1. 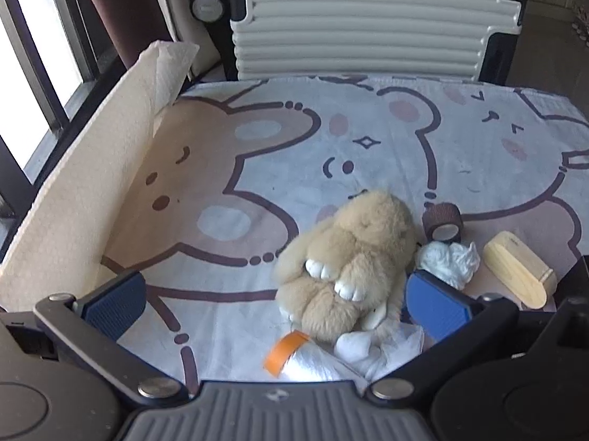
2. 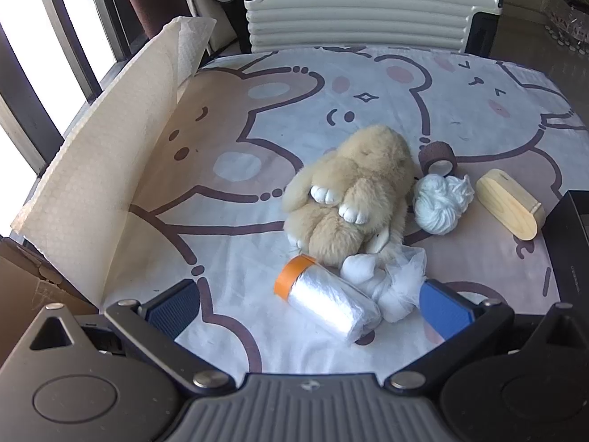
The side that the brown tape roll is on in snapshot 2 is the right.
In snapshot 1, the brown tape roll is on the right.
